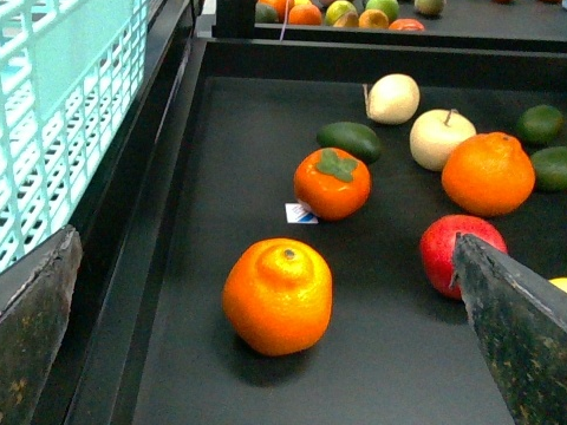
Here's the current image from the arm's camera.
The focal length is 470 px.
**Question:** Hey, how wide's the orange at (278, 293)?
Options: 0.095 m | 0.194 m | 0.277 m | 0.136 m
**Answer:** 0.095 m

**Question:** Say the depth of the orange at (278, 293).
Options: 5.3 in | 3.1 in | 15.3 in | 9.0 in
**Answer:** 15.3 in

